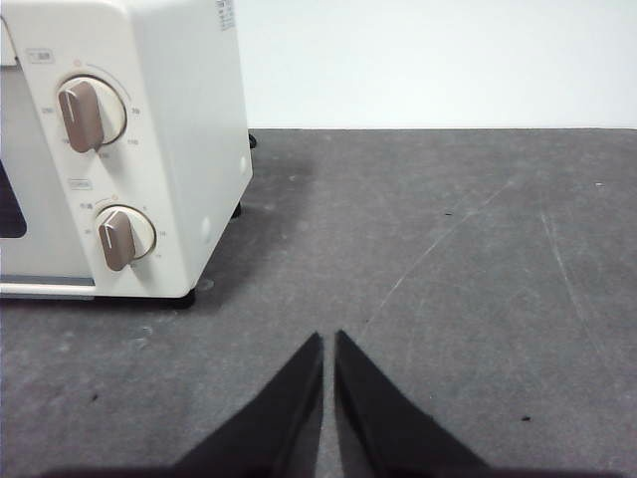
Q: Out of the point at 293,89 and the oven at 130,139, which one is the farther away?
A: the point at 293,89
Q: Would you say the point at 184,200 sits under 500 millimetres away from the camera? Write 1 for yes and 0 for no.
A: 1
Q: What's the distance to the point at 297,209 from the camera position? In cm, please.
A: 47.1 centimetres
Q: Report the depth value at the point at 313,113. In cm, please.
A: 69.2 centimetres
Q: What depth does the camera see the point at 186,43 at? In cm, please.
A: 28.2 centimetres
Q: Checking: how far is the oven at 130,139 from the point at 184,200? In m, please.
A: 0.052 metres
